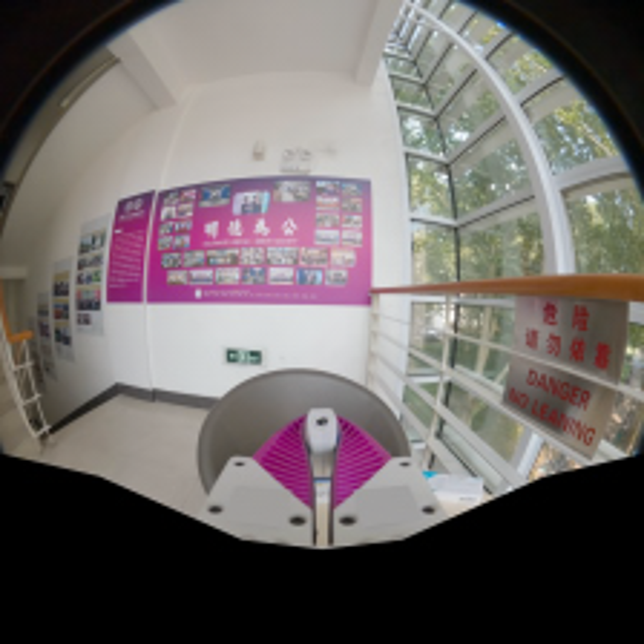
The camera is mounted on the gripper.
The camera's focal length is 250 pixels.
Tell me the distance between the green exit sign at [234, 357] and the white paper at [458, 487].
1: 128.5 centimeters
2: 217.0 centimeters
2

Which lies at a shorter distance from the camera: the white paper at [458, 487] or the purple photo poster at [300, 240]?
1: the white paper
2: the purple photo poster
1

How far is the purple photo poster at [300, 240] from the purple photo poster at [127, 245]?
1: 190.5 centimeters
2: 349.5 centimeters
1

